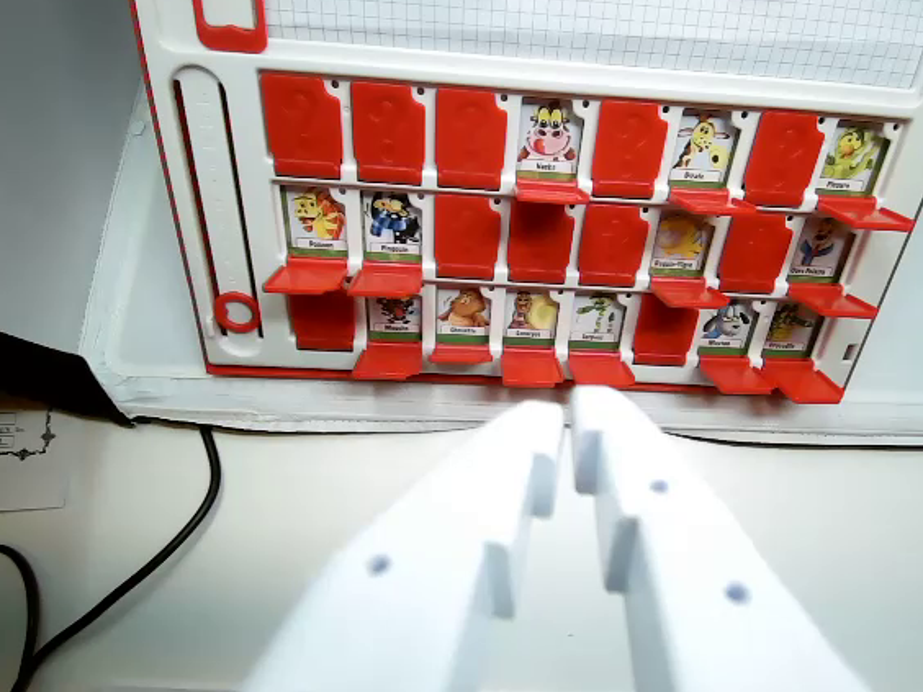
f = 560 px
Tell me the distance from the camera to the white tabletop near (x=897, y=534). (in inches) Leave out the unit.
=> 11.5
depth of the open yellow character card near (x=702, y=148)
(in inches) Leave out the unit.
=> 9.2
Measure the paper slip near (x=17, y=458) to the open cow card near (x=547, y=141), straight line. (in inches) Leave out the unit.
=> 11.1
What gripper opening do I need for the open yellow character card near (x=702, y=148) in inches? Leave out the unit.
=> 1.0
